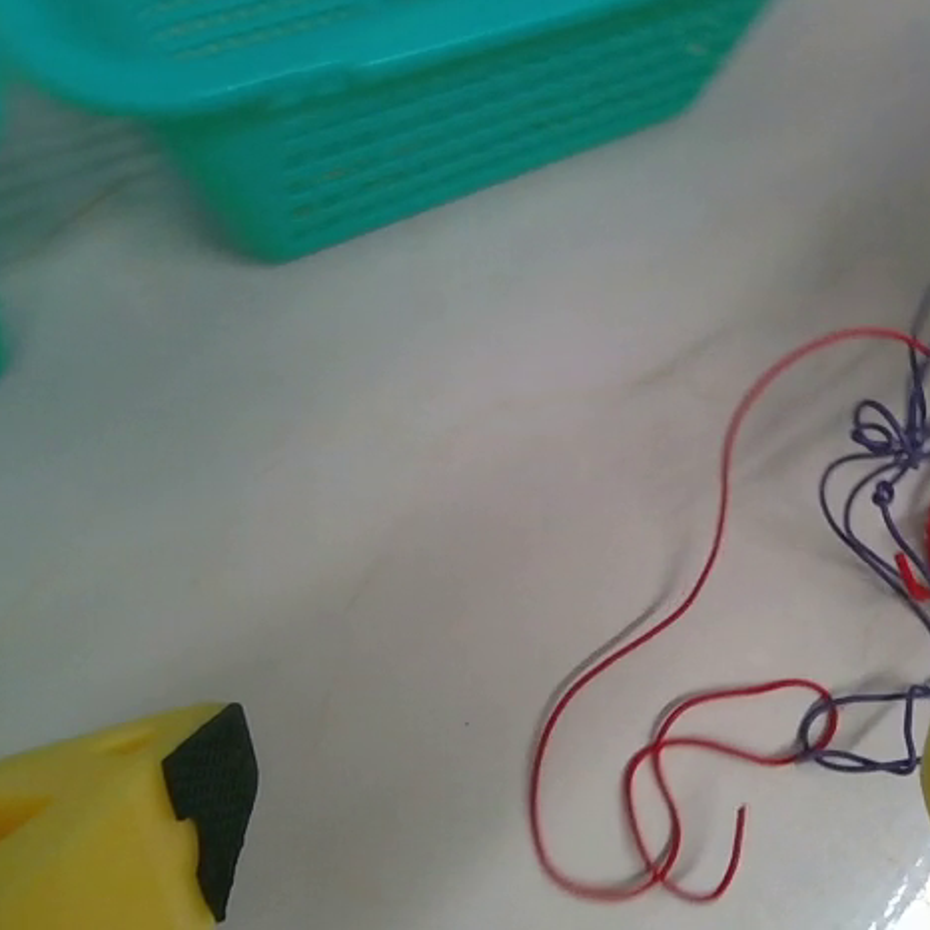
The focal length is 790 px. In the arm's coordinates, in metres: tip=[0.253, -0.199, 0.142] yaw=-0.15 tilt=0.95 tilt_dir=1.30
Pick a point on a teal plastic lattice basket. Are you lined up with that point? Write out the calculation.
Teal plastic lattice basket: at (434, 86)
Where the gripper would land if lowered straight down: (510, 808)
Error right in the picture ≈ -0.032 m
Error up in the picture ≈ 0.173 m
Picture right, in the arm's axes = (cos(yaw), sin(yaw)) = (cos(-0.15), sin(-0.15)) = (0.989, -0.149)
Picture up, in the arm's axes = (-sin(yaw), cos(yaw)) = (0.149, 0.989)
Move = error right × picture right + error up × picture up = -0.032 × (0.989, -0.149) + 0.173 × (0.149, 0.989) = (-0.006, 0.176) m
New position = tip + move = (0.253, -0.199) + (-0.006, 0.176) = (0.247, -0.023) m
Length of the move = √((-0.006)² + 0.176²) = 0.176 m
Lined up (within 0.02 m)? 0.176 ≥ 0.02, so no
